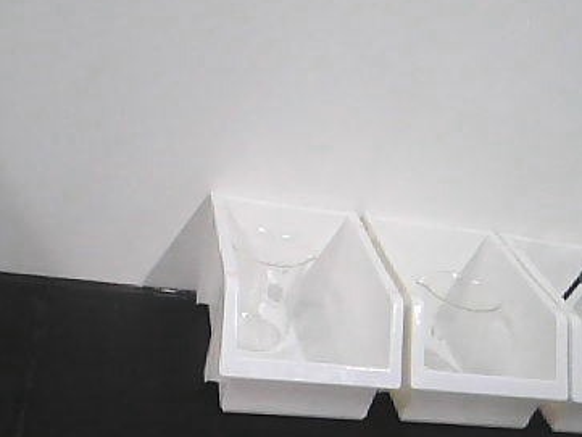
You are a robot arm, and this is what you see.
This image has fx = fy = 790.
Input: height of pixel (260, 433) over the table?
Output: approximately 0.0 cm
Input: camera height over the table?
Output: approximately 41.1 cm
